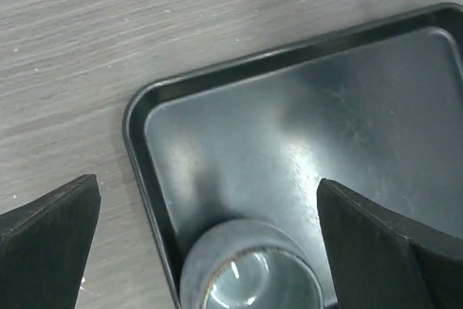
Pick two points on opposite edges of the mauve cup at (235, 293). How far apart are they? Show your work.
Physical size ≈ 9.3 cm
Endpoints: (179, 293), (321, 293)
Size in pixels = 321 - 179 = 142 px
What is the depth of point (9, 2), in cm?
29.9
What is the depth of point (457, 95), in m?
0.359
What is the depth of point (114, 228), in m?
0.300
